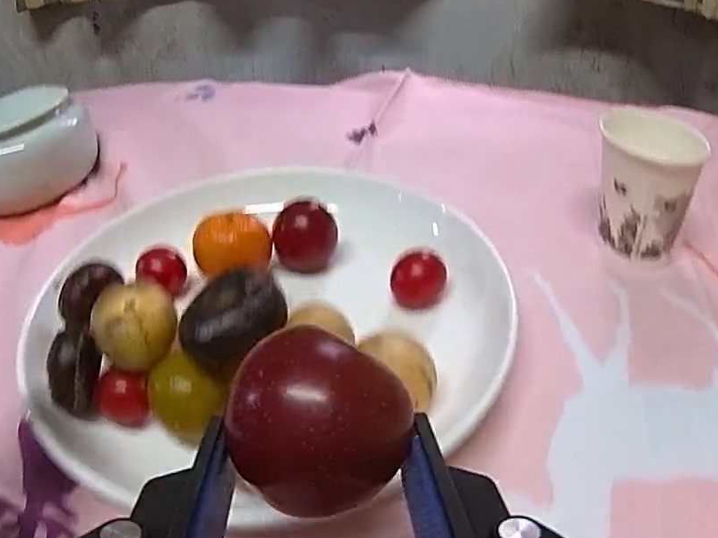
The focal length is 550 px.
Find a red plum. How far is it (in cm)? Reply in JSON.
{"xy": [321, 423], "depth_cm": 9.9}
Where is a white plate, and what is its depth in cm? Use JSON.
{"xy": [472, 264], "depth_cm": 28.7}
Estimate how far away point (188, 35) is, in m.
1.008
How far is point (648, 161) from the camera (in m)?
0.254
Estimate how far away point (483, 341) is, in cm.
24.9
